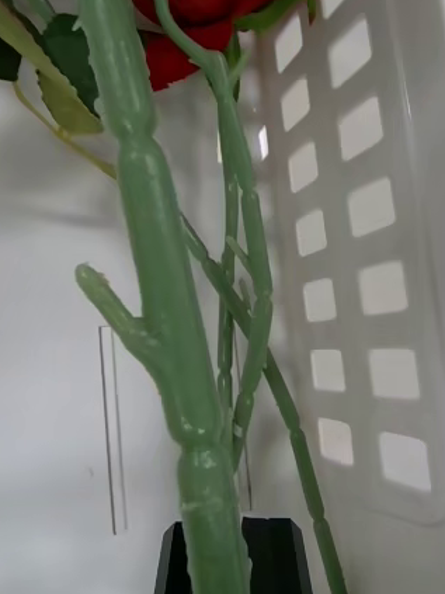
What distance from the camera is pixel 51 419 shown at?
0.635 feet

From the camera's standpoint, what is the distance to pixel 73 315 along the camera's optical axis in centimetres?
19.7

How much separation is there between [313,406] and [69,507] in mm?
91

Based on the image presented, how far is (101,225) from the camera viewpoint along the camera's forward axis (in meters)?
0.20

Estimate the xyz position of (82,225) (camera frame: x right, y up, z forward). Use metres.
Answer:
(-0.051, 0.026, 0.200)

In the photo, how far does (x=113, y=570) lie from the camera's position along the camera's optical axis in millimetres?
194

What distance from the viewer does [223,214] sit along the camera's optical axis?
0.21 m

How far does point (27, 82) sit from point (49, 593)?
0.588 ft

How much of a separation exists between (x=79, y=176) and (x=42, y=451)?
9.8cm

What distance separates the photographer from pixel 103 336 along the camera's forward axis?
7.81 inches

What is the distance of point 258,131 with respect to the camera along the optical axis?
0.22 m

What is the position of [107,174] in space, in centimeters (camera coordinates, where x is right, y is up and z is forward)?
(-4.3, 4.6, 20.3)

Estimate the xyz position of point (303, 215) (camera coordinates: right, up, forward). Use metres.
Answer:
(0.028, 0.028, 0.190)

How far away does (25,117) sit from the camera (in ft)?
0.65

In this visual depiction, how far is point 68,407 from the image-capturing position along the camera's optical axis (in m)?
0.20

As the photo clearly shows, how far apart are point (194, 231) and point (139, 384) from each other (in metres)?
0.06

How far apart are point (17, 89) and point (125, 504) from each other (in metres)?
0.15
